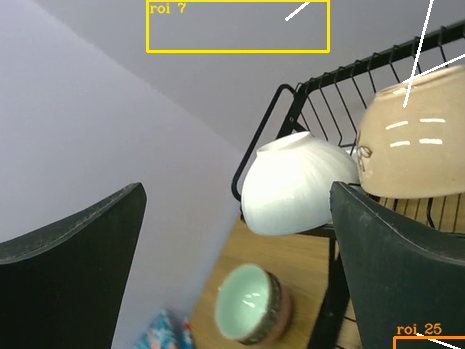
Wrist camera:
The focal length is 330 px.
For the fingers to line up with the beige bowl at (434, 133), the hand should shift 5 inches to the right.
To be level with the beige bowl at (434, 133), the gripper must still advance 2 inches.
